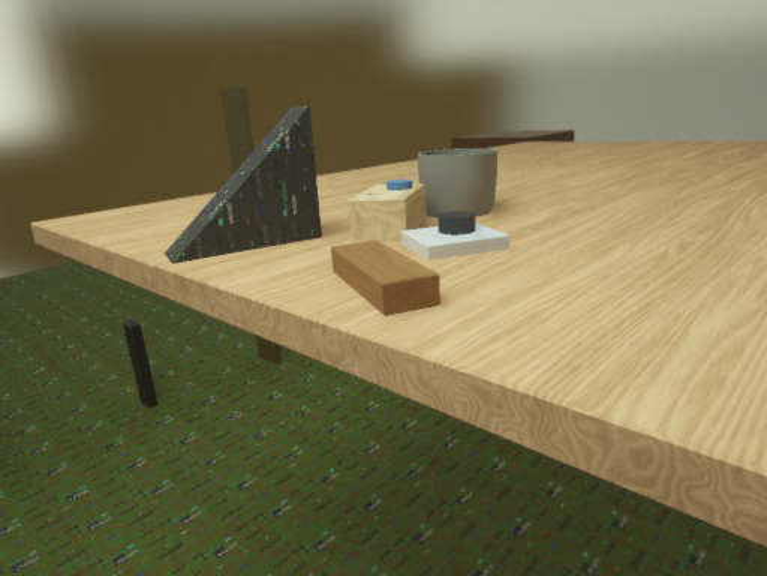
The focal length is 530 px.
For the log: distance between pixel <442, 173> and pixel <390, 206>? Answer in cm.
10.6 centimetres

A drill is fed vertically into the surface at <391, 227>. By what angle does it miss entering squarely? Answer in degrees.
90°

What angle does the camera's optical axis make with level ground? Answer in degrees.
18°

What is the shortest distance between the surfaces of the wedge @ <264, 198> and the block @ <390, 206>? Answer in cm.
3.5 centimetres

